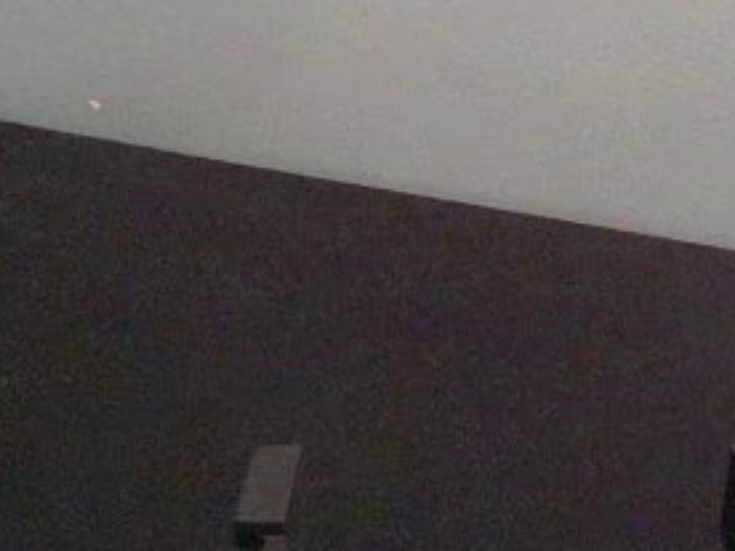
**The point at (296, 342) — depth in millimetres?**
Around 335 mm.

**Guess how far the point at (352, 75) is from the lens. In millimetres, please.**
Around 402 mm.

**whats closer to the camera the point at (121, 51) or the point at (358, 278)**
The point at (358, 278).

**What's the distance from my viewpoint to the point at (366, 155) in millimetres?**
Around 420 mm.

